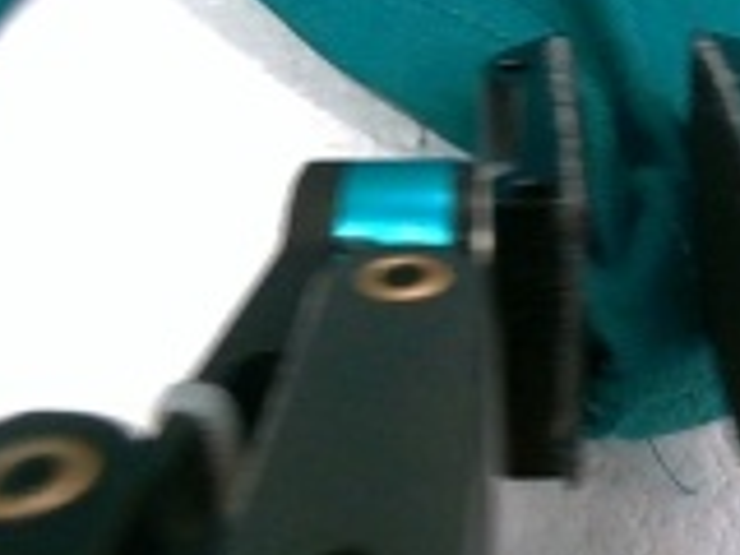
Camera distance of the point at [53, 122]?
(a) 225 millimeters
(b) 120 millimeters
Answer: (b)
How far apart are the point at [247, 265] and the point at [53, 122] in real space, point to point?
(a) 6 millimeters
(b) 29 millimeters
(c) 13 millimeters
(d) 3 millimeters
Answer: (b)
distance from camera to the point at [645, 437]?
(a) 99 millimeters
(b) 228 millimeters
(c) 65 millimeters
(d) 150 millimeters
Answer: (a)
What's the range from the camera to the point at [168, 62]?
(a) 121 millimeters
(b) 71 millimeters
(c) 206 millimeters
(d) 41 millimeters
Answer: (a)
